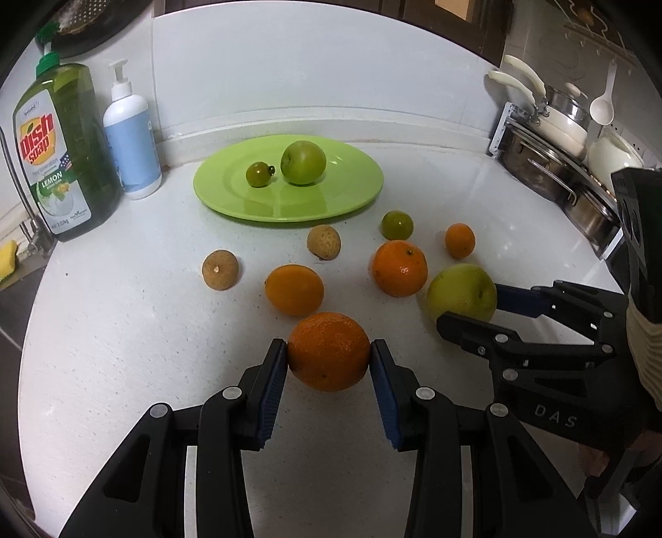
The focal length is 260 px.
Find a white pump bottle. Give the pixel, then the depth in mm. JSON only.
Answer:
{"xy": [131, 145], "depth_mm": 192}

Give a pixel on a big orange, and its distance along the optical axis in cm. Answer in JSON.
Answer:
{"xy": [328, 351], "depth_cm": 10.3}

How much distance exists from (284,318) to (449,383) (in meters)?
0.12

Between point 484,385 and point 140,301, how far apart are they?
10.45 inches

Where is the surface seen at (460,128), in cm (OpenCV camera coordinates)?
(30.6, -35.3, 45.0)

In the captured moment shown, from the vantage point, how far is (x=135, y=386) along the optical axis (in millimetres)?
120

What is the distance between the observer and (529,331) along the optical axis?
17.6 centimetres

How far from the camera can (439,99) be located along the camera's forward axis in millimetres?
382

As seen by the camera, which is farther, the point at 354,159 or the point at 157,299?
the point at 354,159

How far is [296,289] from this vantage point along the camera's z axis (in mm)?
153

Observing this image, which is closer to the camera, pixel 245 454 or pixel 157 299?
pixel 245 454

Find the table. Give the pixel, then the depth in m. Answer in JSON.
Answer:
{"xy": [124, 331], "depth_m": 0.142}

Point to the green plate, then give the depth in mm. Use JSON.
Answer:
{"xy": [352, 194], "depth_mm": 250}

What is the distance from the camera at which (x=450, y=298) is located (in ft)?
0.47

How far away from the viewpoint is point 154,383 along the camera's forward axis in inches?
4.90

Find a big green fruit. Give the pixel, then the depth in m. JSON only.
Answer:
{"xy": [303, 162], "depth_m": 0.240}

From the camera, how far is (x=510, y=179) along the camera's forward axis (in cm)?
43.0

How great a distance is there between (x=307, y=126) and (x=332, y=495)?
435 mm

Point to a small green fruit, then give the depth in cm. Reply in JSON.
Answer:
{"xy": [396, 224], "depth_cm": 21.5}

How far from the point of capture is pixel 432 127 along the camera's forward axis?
0.42 metres

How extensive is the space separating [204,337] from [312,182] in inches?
8.01

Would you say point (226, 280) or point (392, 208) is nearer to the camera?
point (226, 280)

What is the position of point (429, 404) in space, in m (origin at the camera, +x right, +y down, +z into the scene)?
(0.032, 0.038, 0.068)
